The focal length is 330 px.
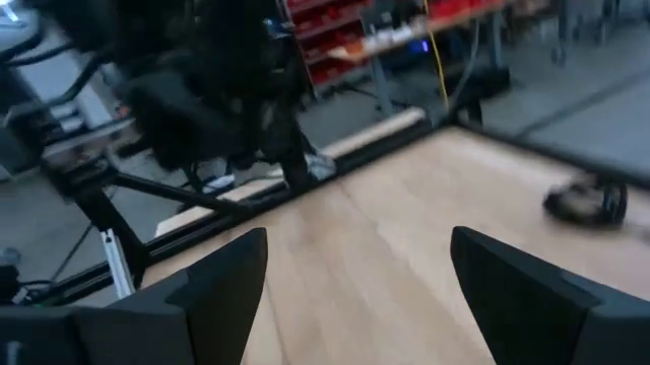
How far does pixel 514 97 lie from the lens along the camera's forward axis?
242.9 centimetres

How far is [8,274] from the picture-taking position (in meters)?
0.584

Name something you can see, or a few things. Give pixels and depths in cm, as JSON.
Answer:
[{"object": "coil", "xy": [584, 201], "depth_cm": 40.7}]

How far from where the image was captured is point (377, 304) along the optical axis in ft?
1.271

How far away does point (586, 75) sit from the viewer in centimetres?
238.2

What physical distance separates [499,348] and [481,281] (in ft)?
0.053

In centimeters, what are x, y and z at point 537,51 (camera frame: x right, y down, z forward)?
(201.5, -128.0, 310.1)

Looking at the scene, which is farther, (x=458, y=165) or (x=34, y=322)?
(x=458, y=165)

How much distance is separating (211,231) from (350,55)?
190.1 cm

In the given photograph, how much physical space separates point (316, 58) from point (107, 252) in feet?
11.080

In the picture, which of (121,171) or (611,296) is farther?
(121,171)

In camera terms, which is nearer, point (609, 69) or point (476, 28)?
point (609, 69)

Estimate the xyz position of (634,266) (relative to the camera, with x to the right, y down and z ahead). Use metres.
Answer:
(0.309, 0.081, 0.327)

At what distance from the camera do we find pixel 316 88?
12.189 ft

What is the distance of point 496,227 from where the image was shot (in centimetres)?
42.7

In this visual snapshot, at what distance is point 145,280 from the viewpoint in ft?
1.918

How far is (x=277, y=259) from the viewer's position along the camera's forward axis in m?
0.518

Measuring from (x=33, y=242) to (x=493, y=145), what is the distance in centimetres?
378.4
